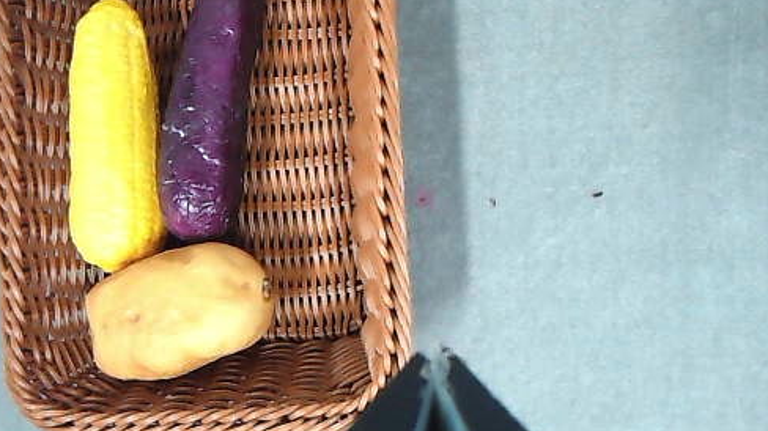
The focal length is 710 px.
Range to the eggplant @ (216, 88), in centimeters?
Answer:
Depth: 32.8 centimeters.
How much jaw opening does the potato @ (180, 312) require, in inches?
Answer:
Close to 2.2 inches.
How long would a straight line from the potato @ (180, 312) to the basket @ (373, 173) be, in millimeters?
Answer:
Around 107 millimeters, point to point.
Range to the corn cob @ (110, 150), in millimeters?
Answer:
The depth is 326 millimeters.
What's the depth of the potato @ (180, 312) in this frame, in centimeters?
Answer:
Depth: 31.6 centimeters.
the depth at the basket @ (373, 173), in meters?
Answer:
Depth: 0.300 meters.
